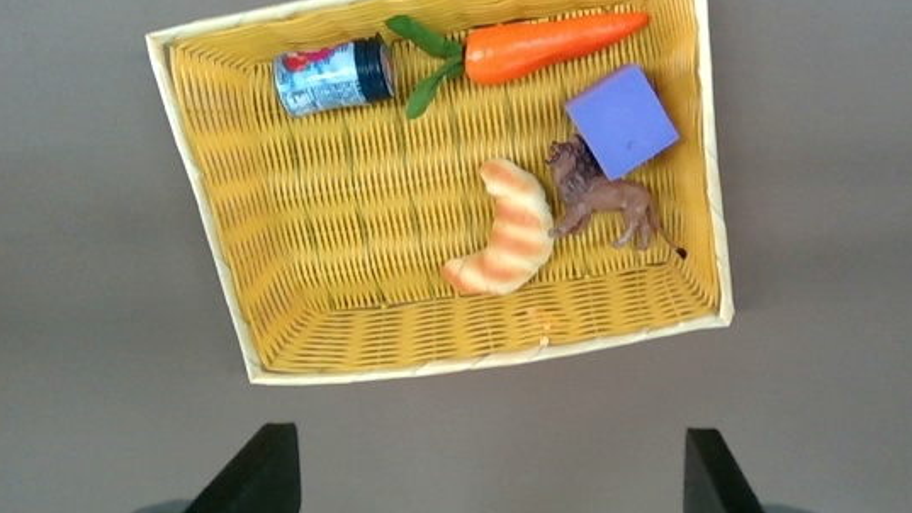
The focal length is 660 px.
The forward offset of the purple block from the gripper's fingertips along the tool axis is 31.6cm.
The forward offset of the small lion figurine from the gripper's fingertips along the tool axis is 35.3cm.
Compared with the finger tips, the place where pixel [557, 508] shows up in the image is lower.
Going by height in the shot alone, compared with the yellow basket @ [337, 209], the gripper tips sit lower.
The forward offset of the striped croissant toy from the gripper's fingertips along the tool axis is 35.4cm.
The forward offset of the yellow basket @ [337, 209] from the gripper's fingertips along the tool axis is 38.9cm.
